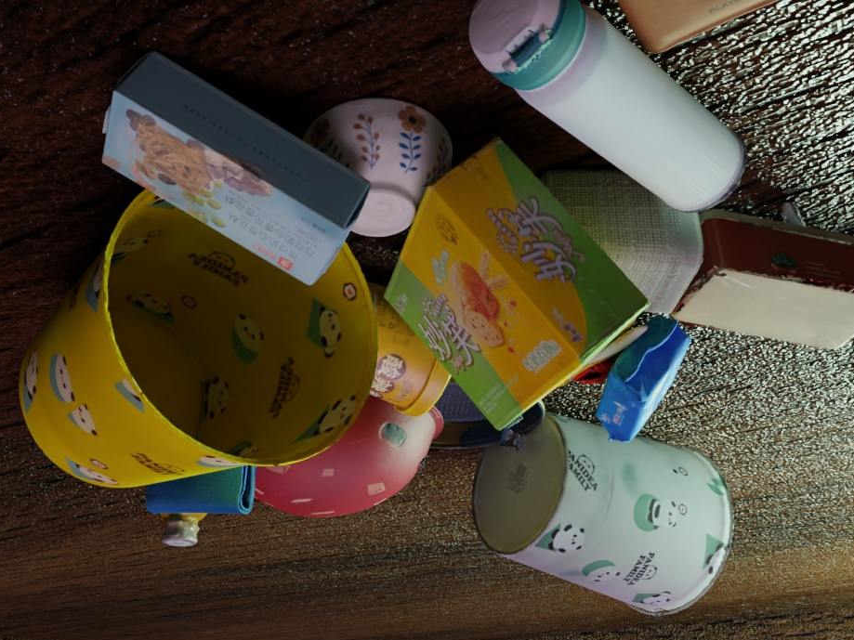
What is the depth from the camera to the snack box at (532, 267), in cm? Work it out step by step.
Opposite edges: (426, 189), (585, 365)
Physical size across the line of sight ≈ 18.1 cm
Apparent size = sqrt((585 - 426)^2 + (365 - 189)^2) = 237 px
Focal length ≈ 850 px
Distance from the camera = focal length * physical size / apparent size = 850 * 18.1 / 237 = 64.9 cm
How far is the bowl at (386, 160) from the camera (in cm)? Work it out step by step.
Opposite edges: (340, 103), (404, 230)
Physical size across the line of sight ≈ 10.5 cm
Apparent size = sqrt((404 - 340)^2 + (230 - 103)^2) = 142 px
Distance from the camera = focal length * physical size / apparent size = 850 * 10.5 / 142 = 62.9 cm
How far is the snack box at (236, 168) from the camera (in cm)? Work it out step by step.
Opposite edges: (112, 97), (346, 237)
Physical size across the line of sight ≈ 18.5 cm
Apparent size = sqrt((346 - 112)^2 + (237 - 97)^2) = 273 px
Distance from the camera = focal length * physical size / apparent size = 850 * 18.5 / 273 = 57.6 cm
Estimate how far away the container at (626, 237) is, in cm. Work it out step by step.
Opposite edges: (551, 171), (668, 314)
Physical size across the line of sight ≈ 14.6 cm
Apparent size = sqrt((668 - 551)^2 + (314 - 171)^2) = 185 px
Distance from the camera = focal length * physical size / apparent size = 850 * 14.6 / 185 = 67.1 cm
